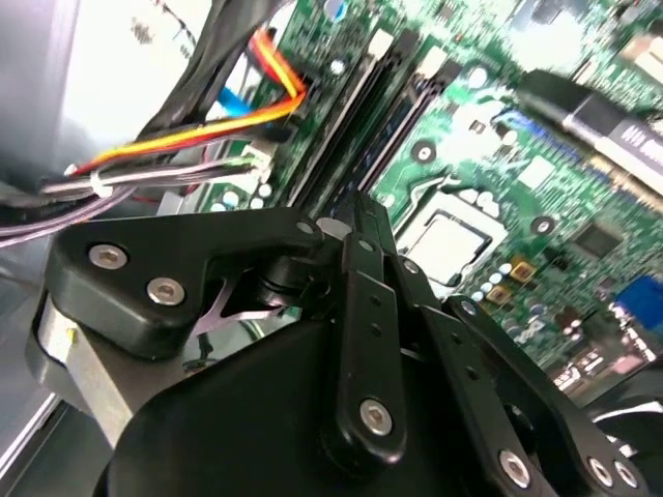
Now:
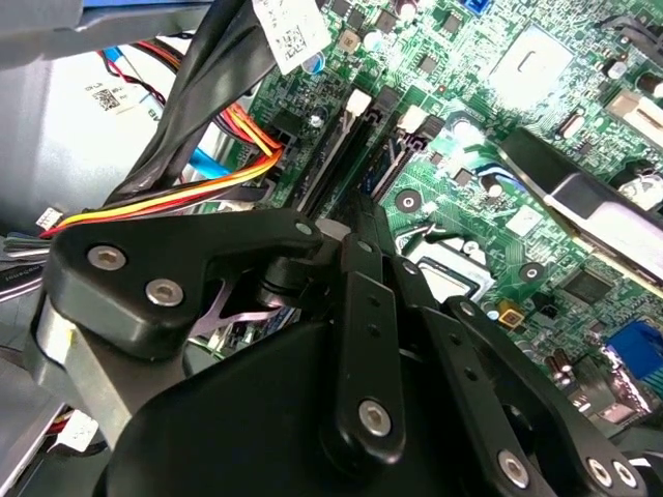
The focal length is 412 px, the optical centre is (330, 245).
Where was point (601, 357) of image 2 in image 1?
[609, 315]
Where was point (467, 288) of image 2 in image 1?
[480, 240]
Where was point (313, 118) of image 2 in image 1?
[334, 65]
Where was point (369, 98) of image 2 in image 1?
[390, 40]
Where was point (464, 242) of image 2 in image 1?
[478, 194]
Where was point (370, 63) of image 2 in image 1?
[389, 12]
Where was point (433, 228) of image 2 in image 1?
[448, 179]
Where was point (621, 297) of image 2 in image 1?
[629, 251]
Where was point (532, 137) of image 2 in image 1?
[549, 74]
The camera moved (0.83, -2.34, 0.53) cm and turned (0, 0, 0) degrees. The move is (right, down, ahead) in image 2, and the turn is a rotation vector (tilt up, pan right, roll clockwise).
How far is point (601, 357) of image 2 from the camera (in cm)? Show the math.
Same point in image 1: (609, 315)
Lens distortion: small
Corrected for the turn = (609, 315) rotated by (0, 0, 0) degrees = (609, 315)
Parallax in y = 315 - 357 = -42 px
Pixels from centre = 315 - 245 = 70 px
Depth = (focal length * move down - pixels from centre * move ahead) / parallax = (412 * (-2.34) - 70 * 0.53) / (-42) = (-964.08 - 37.1) / (-42) = -1001.18 / (-42) = 23.8 cm
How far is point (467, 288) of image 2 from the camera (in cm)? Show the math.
Same point in image 1: (480, 240)
Lens distortion: small
Corrected for the turn = (480, 240) rotated by (0, 0, 0) degrees = (480, 240)
Parallax in y = 240 - 288 = -48 px
Pixels from centre = 240 - 245 = -5 px
Depth = (focal length * move down - pixels from centre * move ahead) / parallax = (412 * (-2.34) - (-5) * 0.53) / (-48) = (-964.08 - (-2.65)) / (-48) = -961.43 / (-48) = 20.0 cm
